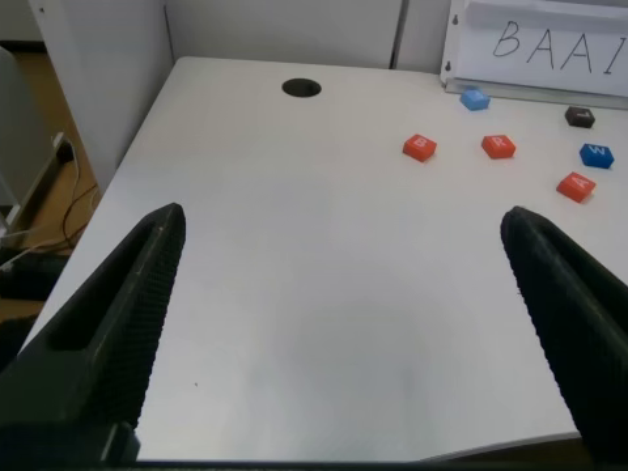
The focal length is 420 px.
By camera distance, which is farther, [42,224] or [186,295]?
[42,224]

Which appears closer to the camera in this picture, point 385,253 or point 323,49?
point 385,253

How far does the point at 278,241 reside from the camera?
1.336 feet

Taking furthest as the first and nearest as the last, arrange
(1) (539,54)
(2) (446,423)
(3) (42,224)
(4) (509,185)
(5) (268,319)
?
(3) (42,224), (1) (539,54), (4) (509,185), (5) (268,319), (2) (446,423)

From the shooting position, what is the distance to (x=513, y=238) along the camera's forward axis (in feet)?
0.386

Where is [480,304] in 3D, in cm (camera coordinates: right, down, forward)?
(14.6, 6.0, 37.2)

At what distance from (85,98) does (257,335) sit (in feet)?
0.996

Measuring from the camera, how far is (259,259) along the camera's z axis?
38.9cm

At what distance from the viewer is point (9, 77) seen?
4.010ft

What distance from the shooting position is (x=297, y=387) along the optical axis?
0.306m

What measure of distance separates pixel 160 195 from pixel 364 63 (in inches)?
16.85

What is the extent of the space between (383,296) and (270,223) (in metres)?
0.135

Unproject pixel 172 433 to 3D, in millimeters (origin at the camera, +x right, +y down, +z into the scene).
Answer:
(-94, 131, 277)

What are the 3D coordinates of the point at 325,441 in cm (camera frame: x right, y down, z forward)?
(0.7, 13.7, 28.1)

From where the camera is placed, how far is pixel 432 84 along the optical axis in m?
0.664

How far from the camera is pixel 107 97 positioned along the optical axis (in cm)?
46.2

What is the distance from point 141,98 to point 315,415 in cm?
47.4

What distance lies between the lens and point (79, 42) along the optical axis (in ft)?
1.287

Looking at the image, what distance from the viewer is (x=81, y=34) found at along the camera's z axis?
0.397m

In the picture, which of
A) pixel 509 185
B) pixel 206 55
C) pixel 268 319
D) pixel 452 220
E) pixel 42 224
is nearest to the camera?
pixel 268 319

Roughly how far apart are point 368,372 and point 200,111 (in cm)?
41.0

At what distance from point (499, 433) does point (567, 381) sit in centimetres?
23.8

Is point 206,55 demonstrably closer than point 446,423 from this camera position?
No
